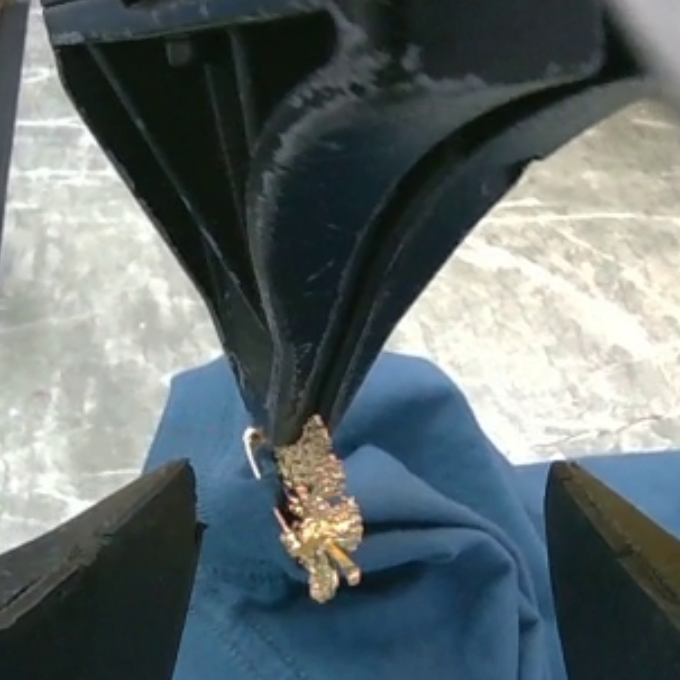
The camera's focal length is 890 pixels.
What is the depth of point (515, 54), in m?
0.065
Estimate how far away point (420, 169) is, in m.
0.104
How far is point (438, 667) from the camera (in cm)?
21.3
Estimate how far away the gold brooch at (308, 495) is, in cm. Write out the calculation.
Actual size ≈ 2.7 cm
Opposite edges: (288, 445), (341, 578)
Size in the image = sqrt((341 - 288)^2 + (578 - 445)^2) = 143 px
Depth = focal length * actual size / size in the image = 890 * 2.7 / 143 = 16.8 cm
